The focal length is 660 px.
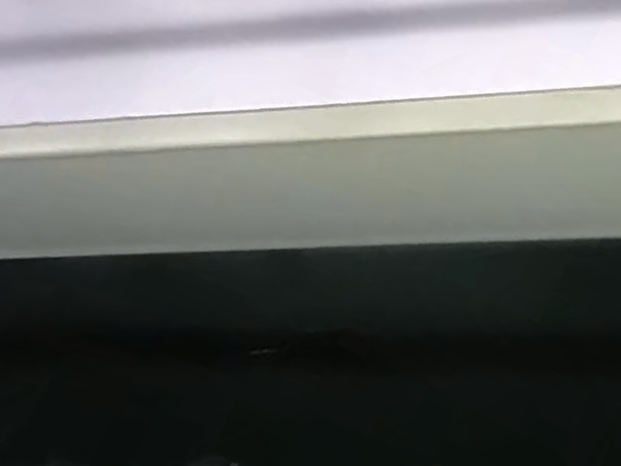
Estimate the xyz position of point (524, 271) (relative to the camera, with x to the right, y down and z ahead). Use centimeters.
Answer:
(22.5, 4.1, 68.4)

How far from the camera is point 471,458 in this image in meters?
0.637

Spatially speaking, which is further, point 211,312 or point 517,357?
point 211,312

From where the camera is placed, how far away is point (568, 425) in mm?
622

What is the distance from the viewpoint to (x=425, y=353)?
0.689 m

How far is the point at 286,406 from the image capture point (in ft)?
2.262

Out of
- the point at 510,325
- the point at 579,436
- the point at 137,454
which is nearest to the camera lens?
the point at 579,436

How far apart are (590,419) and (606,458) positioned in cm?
3.7

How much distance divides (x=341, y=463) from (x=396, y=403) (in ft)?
0.277

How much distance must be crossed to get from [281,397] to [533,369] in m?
0.262

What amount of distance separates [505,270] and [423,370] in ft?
0.452

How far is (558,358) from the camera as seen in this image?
0.650 m

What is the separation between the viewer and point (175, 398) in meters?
0.891

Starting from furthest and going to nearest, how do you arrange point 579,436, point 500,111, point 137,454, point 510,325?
1. point 137,454
2. point 510,325
3. point 579,436
4. point 500,111

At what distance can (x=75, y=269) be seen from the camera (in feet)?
2.906

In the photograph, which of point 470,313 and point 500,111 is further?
point 470,313

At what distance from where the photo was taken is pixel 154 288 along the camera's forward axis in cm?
91.2

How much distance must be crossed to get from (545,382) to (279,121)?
1.659ft

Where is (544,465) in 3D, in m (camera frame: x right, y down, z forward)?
(0.224, 0.223, 0.612)

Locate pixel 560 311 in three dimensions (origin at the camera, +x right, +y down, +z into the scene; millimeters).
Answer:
(255, 80, 661)

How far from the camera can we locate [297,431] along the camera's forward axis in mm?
679

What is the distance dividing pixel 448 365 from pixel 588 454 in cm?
15.6

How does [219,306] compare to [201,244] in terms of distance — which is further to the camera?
[219,306]
